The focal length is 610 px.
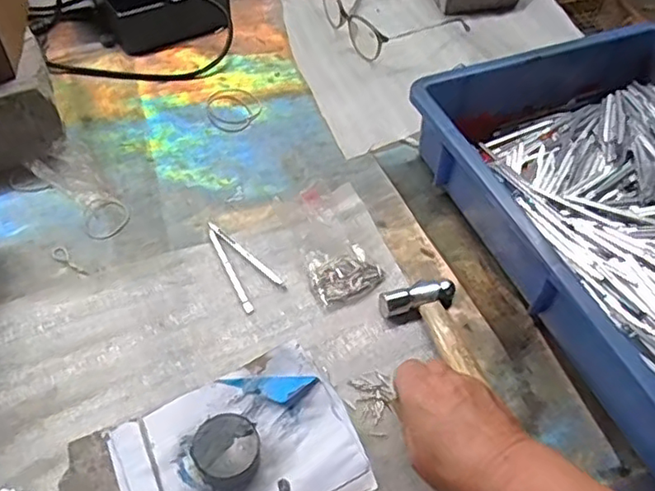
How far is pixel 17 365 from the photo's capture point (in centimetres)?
42.5

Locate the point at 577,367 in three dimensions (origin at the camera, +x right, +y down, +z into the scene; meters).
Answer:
(0.184, 0.090, 0.452)

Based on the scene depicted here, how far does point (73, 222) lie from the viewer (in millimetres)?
515

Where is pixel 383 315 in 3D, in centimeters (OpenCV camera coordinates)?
(4.3, 5.5, 47.8)

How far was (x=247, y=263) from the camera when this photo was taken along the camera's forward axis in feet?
1.642

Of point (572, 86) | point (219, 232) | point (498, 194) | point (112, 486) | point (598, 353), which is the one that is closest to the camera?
point (112, 486)

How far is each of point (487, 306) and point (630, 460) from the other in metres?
0.145

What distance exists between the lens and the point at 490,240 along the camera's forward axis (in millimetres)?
516

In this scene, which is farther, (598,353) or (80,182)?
(80,182)

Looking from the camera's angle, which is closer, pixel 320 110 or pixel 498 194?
pixel 498 194

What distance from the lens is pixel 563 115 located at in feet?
1.980

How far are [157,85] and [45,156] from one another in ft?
0.467

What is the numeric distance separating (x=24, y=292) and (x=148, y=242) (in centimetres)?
10.1

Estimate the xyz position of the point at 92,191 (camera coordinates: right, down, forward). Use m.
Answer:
(-0.204, -0.047, 0.532)

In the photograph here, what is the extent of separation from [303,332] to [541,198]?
237 mm

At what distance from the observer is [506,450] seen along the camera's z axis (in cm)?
34.8

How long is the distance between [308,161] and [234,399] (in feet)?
0.863

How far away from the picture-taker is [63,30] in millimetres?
671

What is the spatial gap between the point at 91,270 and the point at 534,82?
17.12 inches

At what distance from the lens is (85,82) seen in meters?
0.616

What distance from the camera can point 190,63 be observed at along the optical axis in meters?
0.645

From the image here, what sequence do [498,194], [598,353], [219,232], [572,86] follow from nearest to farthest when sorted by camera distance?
1. [598,353]
2. [498,194]
3. [219,232]
4. [572,86]

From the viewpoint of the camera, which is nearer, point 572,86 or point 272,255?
point 272,255
